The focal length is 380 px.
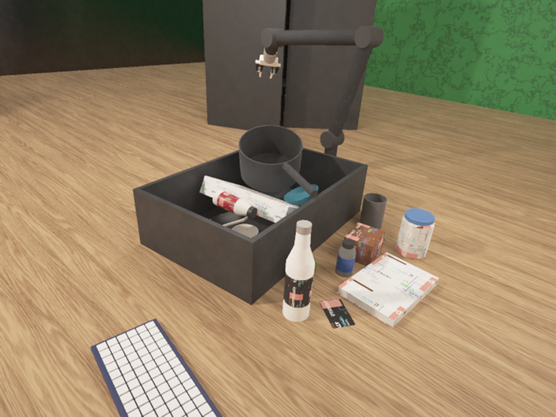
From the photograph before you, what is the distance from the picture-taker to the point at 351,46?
198.5cm

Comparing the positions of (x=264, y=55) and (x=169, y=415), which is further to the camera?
(x=264, y=55)

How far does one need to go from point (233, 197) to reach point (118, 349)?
452mm

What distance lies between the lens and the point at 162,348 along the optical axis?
2.366ft

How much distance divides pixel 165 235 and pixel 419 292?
64.5 centimetres

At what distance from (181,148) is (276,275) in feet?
3.493

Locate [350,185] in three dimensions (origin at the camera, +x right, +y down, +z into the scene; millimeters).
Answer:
(222, -69, 1151)

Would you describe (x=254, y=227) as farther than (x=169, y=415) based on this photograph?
Yes

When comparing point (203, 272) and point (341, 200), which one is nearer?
point (203, 272)

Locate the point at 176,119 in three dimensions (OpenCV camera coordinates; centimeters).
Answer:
(-60.1, -52.7, 222.0)

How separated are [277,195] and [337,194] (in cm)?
33.5

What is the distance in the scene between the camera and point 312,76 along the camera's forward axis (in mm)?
2046

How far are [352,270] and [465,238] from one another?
0.444 m

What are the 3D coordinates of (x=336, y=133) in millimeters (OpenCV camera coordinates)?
(228, -292, 1458)

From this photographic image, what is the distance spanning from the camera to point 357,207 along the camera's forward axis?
1.269 metres

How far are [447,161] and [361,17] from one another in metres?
0.855

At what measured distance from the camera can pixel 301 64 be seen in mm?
2015

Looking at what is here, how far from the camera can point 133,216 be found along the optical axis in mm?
1191

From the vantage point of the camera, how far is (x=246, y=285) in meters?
0.847

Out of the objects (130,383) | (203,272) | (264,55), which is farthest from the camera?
(264,55)

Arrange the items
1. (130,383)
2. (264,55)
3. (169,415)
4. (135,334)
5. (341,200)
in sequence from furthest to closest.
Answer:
(264,55) → (341,200) → (135,334) → (130,383) → (169,415)

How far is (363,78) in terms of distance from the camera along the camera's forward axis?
2062mm

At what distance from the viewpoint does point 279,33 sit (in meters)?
1.403
